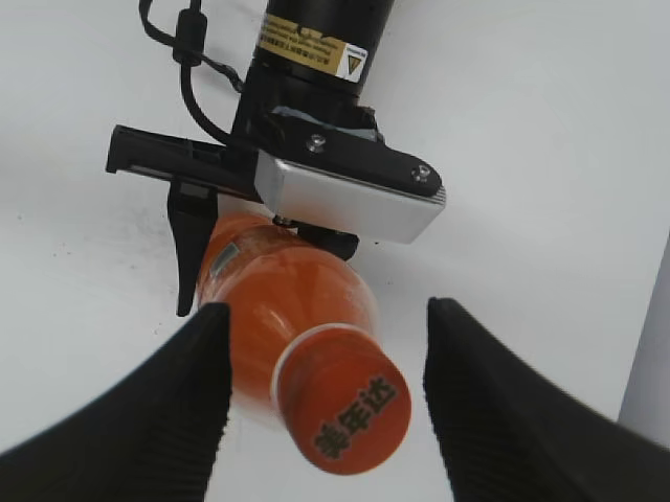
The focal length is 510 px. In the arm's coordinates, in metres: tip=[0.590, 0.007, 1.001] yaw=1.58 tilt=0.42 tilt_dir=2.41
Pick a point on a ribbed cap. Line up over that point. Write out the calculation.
Ribbed cap: pixel (344, 402)
Where the gripper would land: (332, 340)
Gap right in the image ~ -0.001 m
Gap up in the image ~ -0.010 m
Image right, in the arm's axes = (cos(yaw), sin(yaw)) = (cos(1.58), sin(1.58)) = (-0.009, 1.000)
Image up, in the arm's axes = (-sin(yaw), cos(yaw)) = (-1.000, -0.009)
Move = gap right * image right + gap up * image up = -0.001 * (-0.009, 1.000) + (-0.010) * (-1.000, -0.009) = (0.010, -0.001) m
New position = tip + move = (0.590, 0.007) + (0.010, -0.001) = (0.600, 0.006) m
Distance to move = sqrt(0.010**2 + (-0.001)**2) = 0.010 m
Lined up already (within 0.02 m)? 0.010 < 0.02, so yes
